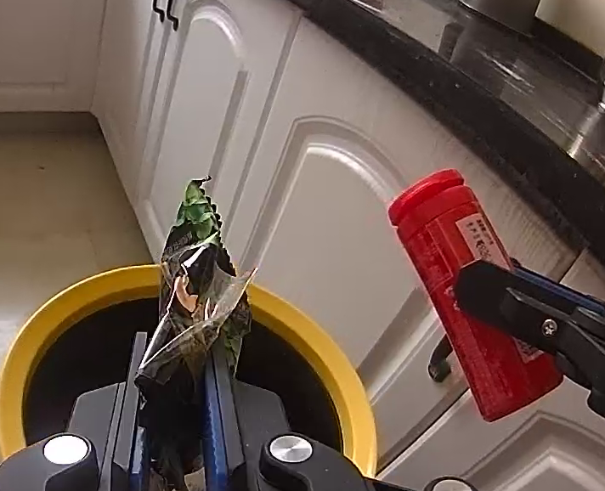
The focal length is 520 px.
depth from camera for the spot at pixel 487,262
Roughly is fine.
17 centimetres
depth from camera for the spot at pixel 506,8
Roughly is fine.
77 centimetres
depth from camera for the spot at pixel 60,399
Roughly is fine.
36 centimetres
